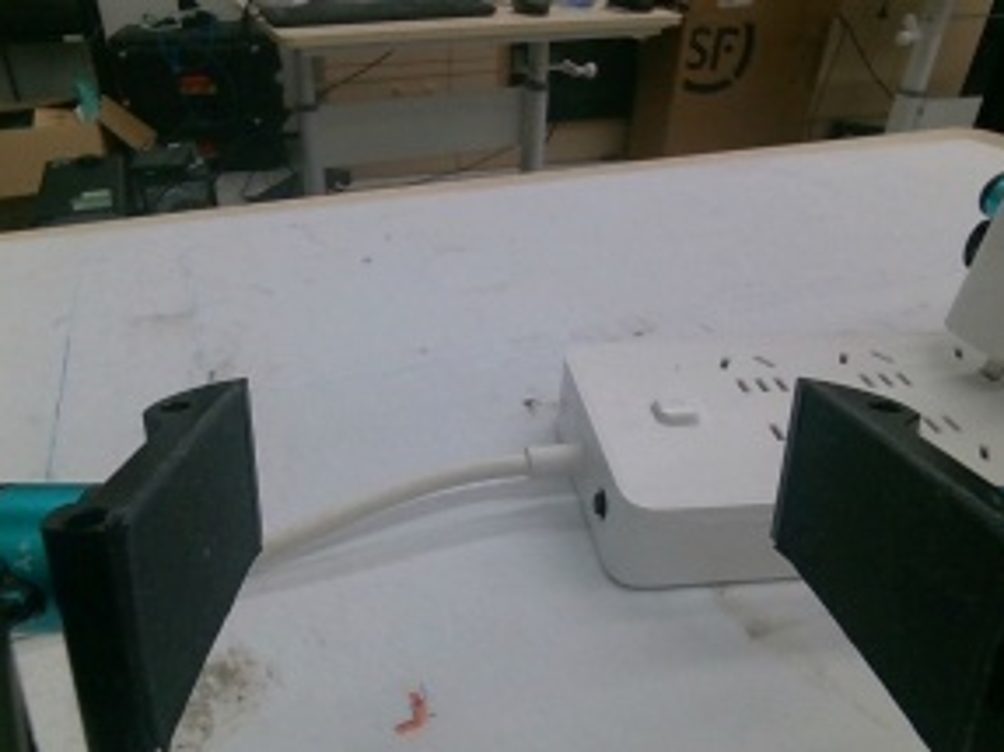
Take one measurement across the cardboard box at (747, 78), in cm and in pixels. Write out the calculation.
Physical span ≈ 59.2 cm
Edges: (641, 78), (816, 78)
Span in pixels = 816 - 641 = 175 px
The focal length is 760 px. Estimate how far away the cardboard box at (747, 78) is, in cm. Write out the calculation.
Distance = focal length × physical span / span in pixels = 760 × 59.2 / 175 = 257.1 cm
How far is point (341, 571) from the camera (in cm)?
21.9
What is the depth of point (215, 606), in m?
0.089
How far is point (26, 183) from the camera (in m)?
2.148
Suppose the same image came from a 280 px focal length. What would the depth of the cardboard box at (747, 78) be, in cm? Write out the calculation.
Distance = focal length × physical span / span in pixels = 280 × 59.2 / 175 = 94.7 cm
